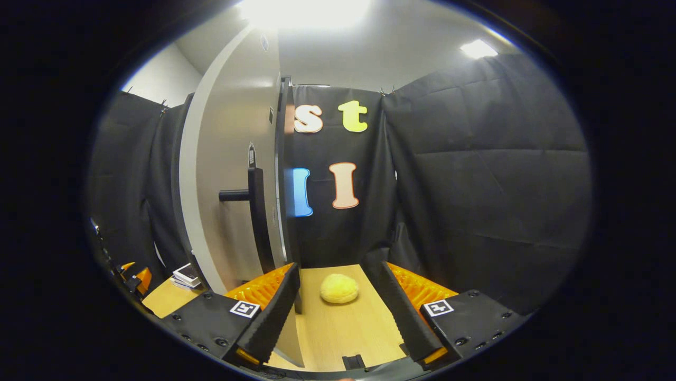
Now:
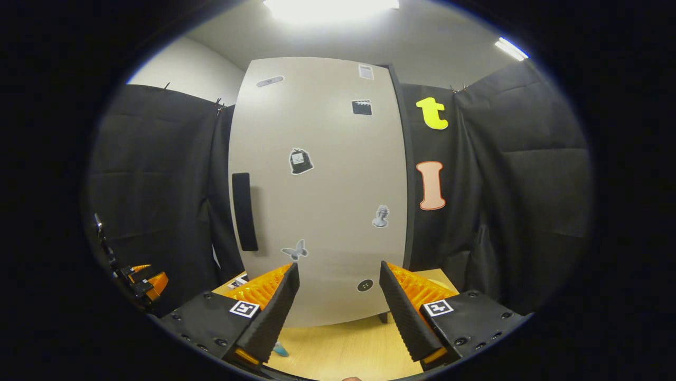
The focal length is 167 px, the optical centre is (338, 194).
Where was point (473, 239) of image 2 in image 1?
[390, 236]
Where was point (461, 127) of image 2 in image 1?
[382, 129]
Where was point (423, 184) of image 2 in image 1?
[335, 185]
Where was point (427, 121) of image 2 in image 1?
[345, 124]
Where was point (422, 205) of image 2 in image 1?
[335, 204]
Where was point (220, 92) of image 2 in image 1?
[171, 90]
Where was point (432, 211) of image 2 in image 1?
[345, 209]
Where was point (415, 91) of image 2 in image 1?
[341, 94]
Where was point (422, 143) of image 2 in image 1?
[337, 145]
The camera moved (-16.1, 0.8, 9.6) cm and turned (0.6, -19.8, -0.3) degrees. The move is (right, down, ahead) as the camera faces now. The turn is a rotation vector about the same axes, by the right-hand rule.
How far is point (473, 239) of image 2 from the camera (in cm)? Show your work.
Match in image 1: (390, 236)
Lens distortion: too large to triangulate
Estimated depth: about 75.5 cm
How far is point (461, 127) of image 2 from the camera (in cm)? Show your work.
Match in image 1: (382, 129)
Lens distortion: too large to triangulate
Estimated depth: about 80.7 cm
